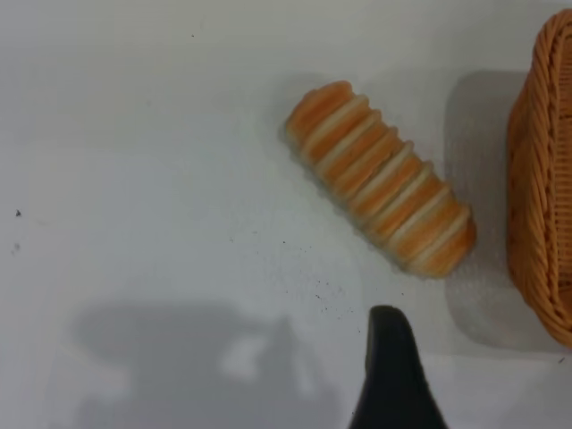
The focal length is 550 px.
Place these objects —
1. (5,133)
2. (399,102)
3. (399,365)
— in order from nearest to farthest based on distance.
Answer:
(399,365) < (5,133) < (399,102)

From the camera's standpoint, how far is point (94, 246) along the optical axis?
0.311m

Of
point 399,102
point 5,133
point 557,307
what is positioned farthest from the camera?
point 399,102

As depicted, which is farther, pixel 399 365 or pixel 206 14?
pixel 206 14

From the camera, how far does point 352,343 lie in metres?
0.326

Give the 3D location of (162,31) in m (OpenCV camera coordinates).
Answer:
(-0.083, -0.121, 0.352)

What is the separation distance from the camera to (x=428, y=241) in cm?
31.6

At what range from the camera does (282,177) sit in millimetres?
344

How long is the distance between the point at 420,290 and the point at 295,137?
0.124 meters

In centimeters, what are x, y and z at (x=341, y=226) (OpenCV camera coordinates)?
(3.1, 0.4, 34.4)

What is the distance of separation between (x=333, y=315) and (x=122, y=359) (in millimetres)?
122

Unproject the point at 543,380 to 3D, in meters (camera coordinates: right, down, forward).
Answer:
(0.157, 0.100, 0.344)

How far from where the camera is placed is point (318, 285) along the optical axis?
331 millimetres

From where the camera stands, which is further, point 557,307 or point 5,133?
point 5,133

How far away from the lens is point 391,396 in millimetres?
90

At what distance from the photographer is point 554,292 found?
0.277 meters

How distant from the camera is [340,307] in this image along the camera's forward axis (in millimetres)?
330

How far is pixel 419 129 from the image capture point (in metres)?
0.373

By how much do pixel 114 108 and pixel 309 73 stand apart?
127 millimetres

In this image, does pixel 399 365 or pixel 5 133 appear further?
pixel 5 133

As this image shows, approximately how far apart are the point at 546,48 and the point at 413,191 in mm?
101

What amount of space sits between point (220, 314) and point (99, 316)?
0.065m

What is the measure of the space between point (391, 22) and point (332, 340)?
22.5 centimetres
